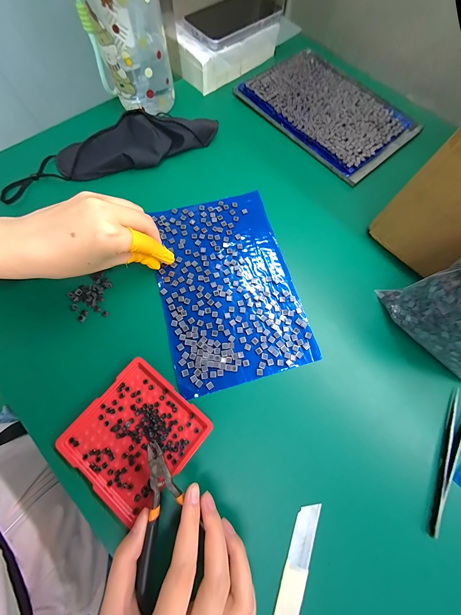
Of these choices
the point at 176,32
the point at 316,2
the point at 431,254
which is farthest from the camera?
the point at 316,2

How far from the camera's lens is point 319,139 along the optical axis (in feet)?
1.104

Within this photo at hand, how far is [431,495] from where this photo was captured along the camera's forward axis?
211 millimetres

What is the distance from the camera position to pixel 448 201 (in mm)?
214

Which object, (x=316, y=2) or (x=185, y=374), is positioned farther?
(x=316, y=2)

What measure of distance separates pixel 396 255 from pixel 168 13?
44.2 centimetres

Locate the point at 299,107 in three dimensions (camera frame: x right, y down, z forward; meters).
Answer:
(0.104, -0.304, 0.357)

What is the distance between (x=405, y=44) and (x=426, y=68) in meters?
0.051

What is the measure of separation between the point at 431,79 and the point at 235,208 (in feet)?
1.363

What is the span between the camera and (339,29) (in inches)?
15.83

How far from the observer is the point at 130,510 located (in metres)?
0.197

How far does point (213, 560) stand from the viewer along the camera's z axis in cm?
15.7

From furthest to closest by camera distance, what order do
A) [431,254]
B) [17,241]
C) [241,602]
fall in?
[431,254]
[17,241]
[241,602]

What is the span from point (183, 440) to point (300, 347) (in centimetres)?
14.5

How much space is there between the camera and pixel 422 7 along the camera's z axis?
13.83 inches

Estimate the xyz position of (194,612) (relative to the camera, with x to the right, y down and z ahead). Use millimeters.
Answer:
(-23, 189, 145)

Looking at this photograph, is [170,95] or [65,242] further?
[170,95]

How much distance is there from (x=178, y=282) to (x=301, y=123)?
0.996 ft

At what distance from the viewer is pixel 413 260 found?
26.9 cm

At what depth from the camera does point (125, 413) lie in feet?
0.726

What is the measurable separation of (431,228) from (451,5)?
38.6 cm

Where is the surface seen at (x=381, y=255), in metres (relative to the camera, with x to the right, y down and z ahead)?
(0.189, -0.065, 0.293)
